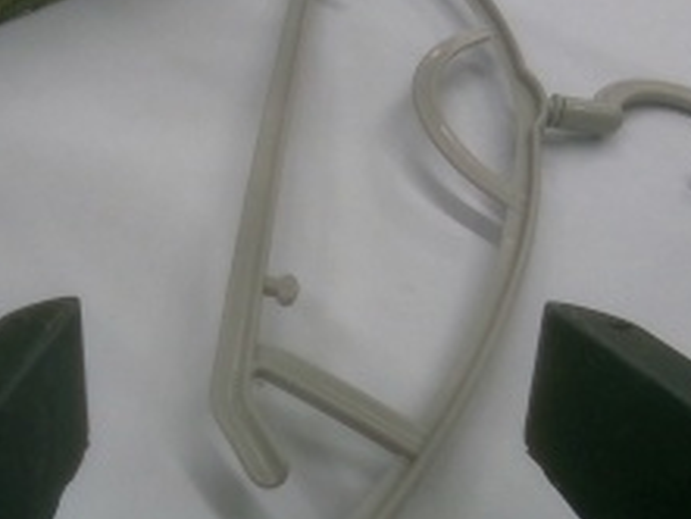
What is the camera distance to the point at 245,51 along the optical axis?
13.08 inches

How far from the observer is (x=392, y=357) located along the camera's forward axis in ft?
0.707

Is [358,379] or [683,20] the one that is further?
[683,20]

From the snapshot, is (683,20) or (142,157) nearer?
(142,157)

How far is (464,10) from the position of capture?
0.364 meters

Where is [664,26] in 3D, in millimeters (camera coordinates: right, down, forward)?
(151, -112, 358)

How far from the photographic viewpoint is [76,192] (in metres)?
0.260

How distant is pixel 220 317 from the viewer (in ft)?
0.729

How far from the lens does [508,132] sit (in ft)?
0.969

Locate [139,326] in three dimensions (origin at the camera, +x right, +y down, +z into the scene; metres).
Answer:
(-0.069, 0.022, 0.218)

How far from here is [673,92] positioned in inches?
12.14

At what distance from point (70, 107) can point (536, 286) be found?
212 millimetres

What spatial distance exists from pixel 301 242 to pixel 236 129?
0.073m

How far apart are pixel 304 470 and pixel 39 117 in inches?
8.06

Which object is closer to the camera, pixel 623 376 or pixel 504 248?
pixel 623 376

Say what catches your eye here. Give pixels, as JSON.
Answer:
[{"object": "flat hanger", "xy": [398, 389]}]

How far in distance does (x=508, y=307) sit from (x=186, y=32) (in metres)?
0.218

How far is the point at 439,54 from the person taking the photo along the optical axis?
12.33 inches
